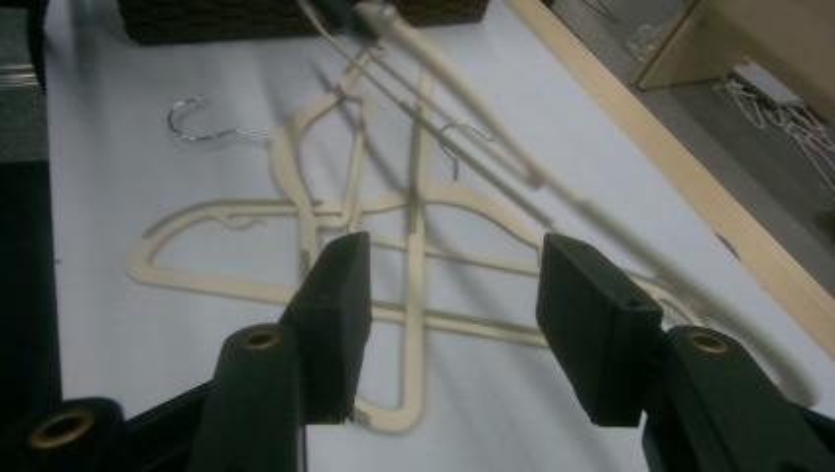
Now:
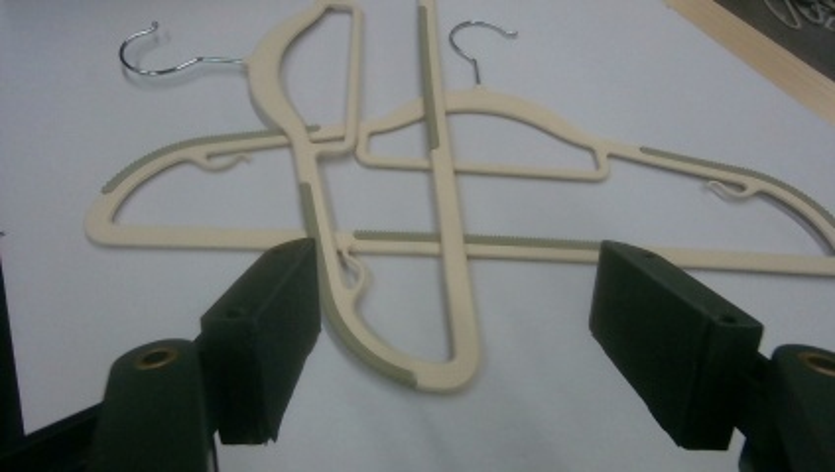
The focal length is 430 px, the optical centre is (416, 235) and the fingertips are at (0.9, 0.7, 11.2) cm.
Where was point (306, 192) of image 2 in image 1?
[305, 258]
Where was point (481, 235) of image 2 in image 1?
[437, 310]
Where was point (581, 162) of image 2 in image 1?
[527, 257]
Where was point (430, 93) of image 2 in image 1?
[415, 182]
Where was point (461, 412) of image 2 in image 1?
[404, 450]
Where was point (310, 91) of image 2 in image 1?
[318, 169]
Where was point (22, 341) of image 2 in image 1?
[70, 354]
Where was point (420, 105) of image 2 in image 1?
[405, 192]
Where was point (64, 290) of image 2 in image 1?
[105, 315]
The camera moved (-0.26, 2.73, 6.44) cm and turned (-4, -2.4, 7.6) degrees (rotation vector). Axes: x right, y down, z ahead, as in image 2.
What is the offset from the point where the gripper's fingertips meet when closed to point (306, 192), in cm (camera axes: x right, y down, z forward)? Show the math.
Match in image 1: (305, 258)
Lens distortion: small
Without the rotation = (305, 258) rotated by (4, 2.4, -7.6) degrees = (326, 241)
Parallax in y = 241 - 192 = 49 px
Pixels from centre = 241 - 235 = 6 px
Depth = (focal length * move down - pixels from centre * move ahead) / parallax = (430 * 2.73 - 6 * 6.44) / 49 = (1173.9 - 38.64) / 49 = 1135.26 / 49 = 23.2 cm
Right of the camera = (x - centre x) * depth / focal length = (306 - 416) * 23.2 / 430 = -5.9 cm
Down from the camera = (y - centre y) * depth / focal length = (192 - 235) * 23.2 / 430 = -2.3 cm
Offset = (right, down, depth) - fingertips = (-5.9, -2.3, 23.2) - (0.9, 0.7, 11.2) = (-6.8, -3.0, 12.0) cm
Between the fingers? no
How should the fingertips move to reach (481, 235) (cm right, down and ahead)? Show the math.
Match in image 1: (437, 310)
Lens distortion: small
Without the rotation = (437, 310) rotated by (4, 2.4, -7.6) degrees = (462, 275)
Parallax in y = 275 - 235 = 40 px
Pixels from centre = 275 - 235 = 40 px
Depth = (focal length * move down - pixels from centre * move ahead) / parallax = (430 * 2.73 - 40 * 6.44) / 40 = (1173.9 - 257.6) / 40 = 916.3 / 40 = 22.9 cm
Right of the camera = (x - centre x) * depth / focal length = (481 - 416) * 22.9 / 430 = 3.5 cm
Down from the camera = (y - centre y) * depth / focal length = (235 - 235) * 22.9 / 430 = 0.0 cm
Offset = (right, down, depth) - fingertips = (3.5, 0.0, 22.9) - (0.9, 0.7, 11.2) = (2.6, -0.7, 11.7) cm
Between the fingers? no
